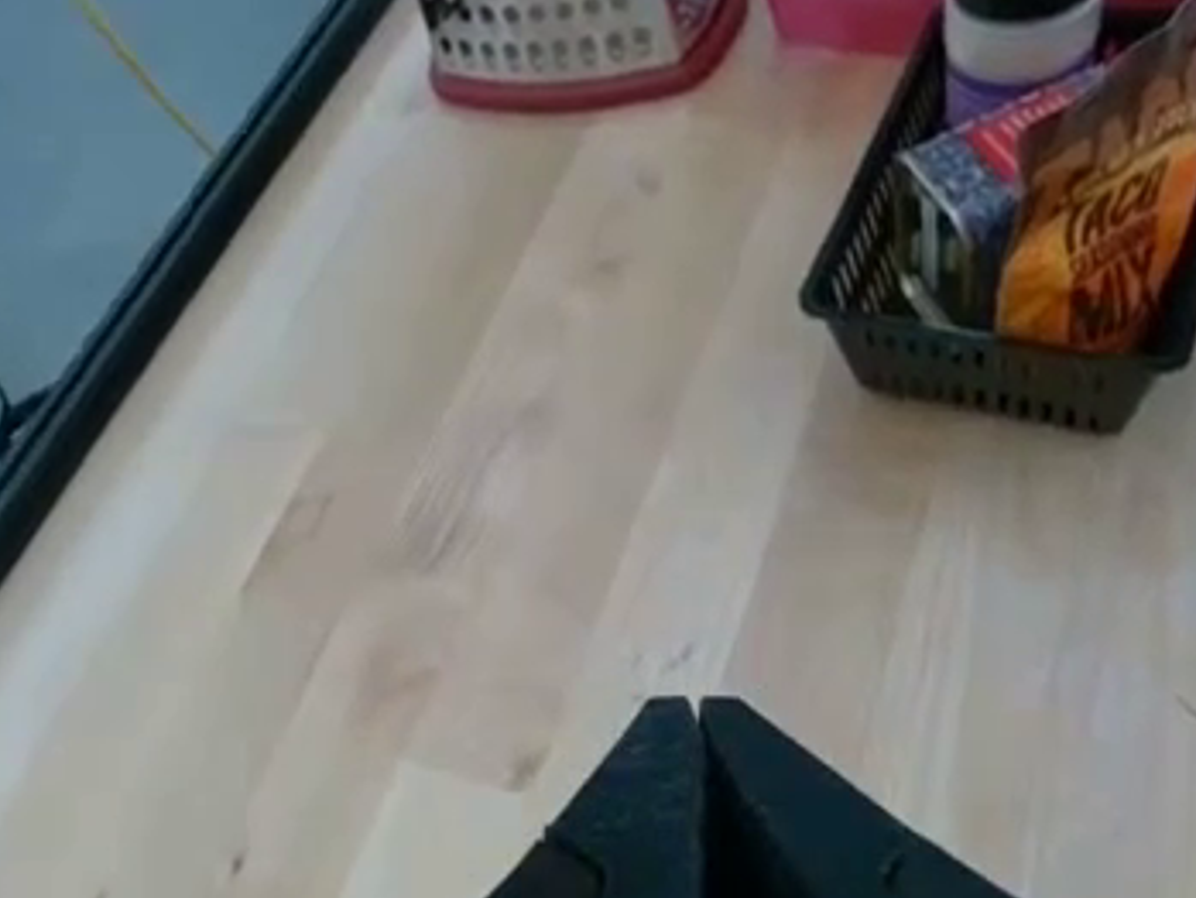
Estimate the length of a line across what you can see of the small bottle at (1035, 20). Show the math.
True size ~ 4.4 cm
Edges: (947, 20), (1098, 20)
Size in the image = 1098 - 947 = 151 px
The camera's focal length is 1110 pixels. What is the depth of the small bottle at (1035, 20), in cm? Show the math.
Depth = focal length * true size / size in the image = 1110 * 4.4 / 151 = 32.3 cm
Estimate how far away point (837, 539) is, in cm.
35.8
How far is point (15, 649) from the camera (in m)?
0.43
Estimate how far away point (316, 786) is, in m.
0.36
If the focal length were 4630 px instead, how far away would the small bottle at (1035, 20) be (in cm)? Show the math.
Depth = focal length * true size / size in the image = 4630 * 4.4 / 151 = 134.9 cm
